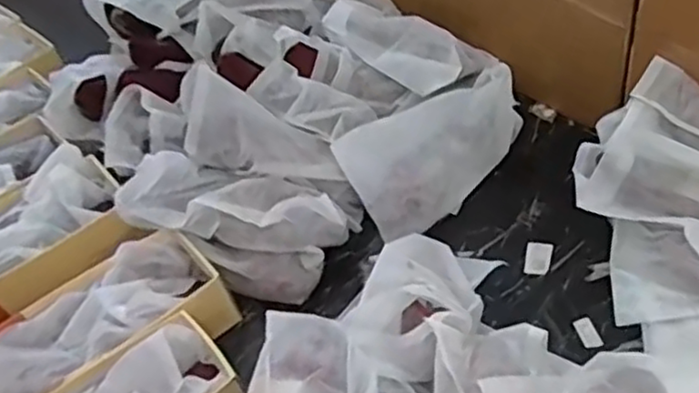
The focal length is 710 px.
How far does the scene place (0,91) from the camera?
3.981 feet

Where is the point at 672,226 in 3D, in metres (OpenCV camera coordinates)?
(0.360, 0.033, 0.750)

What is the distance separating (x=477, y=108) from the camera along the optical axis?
3.090 feet

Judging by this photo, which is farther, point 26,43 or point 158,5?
point 26,43

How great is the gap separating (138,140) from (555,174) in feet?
1.869

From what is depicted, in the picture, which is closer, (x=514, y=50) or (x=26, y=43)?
(x=514, y=50)

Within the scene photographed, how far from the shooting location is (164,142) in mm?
974

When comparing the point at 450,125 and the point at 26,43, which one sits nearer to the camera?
the point at 450,125

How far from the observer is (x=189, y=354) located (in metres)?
0.817

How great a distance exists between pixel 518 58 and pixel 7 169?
2.500ft

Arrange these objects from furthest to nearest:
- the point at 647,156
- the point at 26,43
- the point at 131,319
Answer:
the point at 26,43, the point at 131,319, the point at 647,156

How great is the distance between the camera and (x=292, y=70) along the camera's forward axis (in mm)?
958

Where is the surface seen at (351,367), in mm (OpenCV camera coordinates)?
(5, 169, 704)

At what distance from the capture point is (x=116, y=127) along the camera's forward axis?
0.997 meters

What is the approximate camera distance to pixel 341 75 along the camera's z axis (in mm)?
1032

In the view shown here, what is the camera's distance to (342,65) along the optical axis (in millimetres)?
1033

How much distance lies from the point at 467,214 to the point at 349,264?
174 millimetres

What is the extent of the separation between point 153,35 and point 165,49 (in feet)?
0.082

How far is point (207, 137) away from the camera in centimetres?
89.1

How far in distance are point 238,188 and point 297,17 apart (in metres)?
0.348

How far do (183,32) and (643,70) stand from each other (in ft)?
2.021

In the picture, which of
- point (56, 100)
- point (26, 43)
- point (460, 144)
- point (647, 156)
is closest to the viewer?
point (647, 156)

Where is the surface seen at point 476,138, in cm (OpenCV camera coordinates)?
(17.3, -7.8, 94.6)
